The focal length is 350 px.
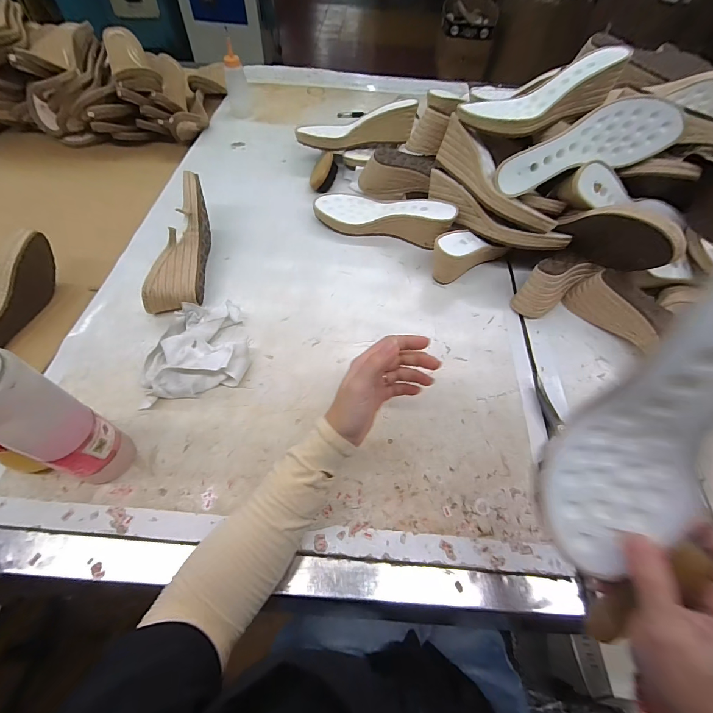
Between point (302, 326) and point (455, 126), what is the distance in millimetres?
401

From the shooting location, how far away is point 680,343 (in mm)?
189

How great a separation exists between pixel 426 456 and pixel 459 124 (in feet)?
1.653

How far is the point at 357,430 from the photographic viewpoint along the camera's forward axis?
1.058 ft

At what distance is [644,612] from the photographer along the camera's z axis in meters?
0.223

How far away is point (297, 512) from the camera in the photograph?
31.5 cm

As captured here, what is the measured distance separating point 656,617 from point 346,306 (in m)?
0.444

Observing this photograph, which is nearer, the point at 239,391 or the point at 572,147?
the point at 239,391

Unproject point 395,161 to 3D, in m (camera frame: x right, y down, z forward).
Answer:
(0.068, -0.341, 0.607)

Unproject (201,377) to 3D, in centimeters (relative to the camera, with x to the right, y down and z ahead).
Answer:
(-19.7, 2.7, 44.2)

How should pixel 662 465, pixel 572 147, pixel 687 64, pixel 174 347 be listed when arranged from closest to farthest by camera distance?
pixel 662 465
pixel 174 347
pixel 572 147
pixel 687 64

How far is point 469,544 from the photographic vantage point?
365 mm

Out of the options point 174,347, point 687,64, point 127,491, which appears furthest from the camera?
point 687,64

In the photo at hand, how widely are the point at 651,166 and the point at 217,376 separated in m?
0.693

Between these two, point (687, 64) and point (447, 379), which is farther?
point (687, 64)

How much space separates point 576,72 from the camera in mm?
510

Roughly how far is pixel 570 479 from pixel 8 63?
1151 millimetres

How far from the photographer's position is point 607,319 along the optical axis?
1.654 feet

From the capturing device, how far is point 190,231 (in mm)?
526

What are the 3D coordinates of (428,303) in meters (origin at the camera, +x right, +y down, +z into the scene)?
(0.111, -0.083, 0.540)

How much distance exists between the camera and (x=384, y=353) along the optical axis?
0.987ft

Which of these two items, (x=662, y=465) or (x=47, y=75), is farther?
(x=47, y=75)

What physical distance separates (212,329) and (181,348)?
0.154 ft
